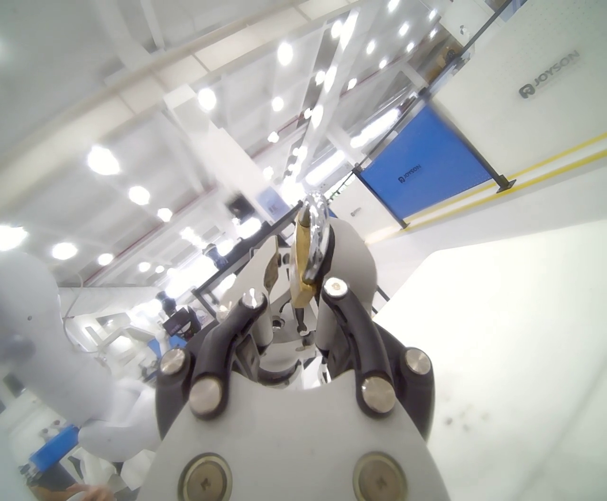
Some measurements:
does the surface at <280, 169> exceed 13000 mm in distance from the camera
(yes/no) no
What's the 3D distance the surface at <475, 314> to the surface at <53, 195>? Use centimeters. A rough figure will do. about 459 cm
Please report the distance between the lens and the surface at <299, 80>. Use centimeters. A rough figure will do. about 430 cm
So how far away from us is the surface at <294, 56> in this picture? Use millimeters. about 3777 mm
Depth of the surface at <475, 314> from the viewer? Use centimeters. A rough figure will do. about 38 cm
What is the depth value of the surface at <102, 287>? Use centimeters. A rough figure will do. about 522 cm
